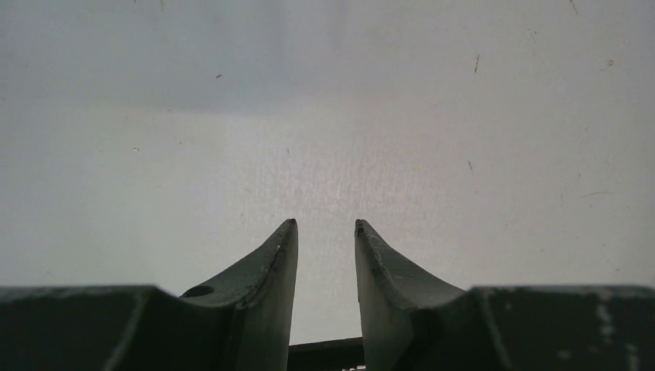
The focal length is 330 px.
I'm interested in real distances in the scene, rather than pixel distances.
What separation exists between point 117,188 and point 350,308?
0.634 ft

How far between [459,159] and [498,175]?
4.0 centimetres

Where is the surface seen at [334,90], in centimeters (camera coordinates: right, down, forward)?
(0.3, -5.5, 19.1)

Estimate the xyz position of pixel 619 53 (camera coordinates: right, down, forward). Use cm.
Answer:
(19.7, -9.1, 22.4)

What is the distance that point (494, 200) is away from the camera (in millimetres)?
259

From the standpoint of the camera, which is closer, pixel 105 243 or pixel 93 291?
pixel 93 291

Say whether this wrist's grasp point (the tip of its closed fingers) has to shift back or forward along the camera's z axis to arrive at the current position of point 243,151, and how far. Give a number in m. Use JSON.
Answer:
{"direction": "forward", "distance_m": 0.046}

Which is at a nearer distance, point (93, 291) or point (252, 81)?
point (93, 291)

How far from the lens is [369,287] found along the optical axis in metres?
0.09

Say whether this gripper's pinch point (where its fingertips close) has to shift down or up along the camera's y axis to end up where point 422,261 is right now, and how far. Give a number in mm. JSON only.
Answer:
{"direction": "down", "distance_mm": 44}

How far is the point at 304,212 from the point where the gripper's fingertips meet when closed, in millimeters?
76

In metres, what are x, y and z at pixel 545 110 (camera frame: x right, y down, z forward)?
(0.152, -0.054, 0.231)

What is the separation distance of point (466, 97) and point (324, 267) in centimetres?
15.5

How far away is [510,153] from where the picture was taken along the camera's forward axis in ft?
0.79

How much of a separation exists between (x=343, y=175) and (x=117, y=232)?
0.471 feet

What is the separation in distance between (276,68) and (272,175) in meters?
0.06

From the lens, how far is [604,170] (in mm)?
272

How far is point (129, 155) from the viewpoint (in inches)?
7.14

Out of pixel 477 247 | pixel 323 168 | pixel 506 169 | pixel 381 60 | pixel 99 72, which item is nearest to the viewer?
pixel 99 72

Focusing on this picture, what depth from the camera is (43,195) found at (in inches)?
7.11

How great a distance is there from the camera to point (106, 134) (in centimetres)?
17.4

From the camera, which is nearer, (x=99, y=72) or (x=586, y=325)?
(x=586, y=325)

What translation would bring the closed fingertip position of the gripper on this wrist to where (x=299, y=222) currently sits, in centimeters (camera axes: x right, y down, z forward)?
(-1.9, 0.7, 7.8)

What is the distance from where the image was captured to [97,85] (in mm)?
163

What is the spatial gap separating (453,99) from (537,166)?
0.10 metres

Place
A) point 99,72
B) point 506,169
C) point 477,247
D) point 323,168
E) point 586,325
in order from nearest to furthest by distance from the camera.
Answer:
point 586,325 → point 99,72 → point 323,168 → point 506,169 → point 477,247

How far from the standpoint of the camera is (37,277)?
0.661 feet
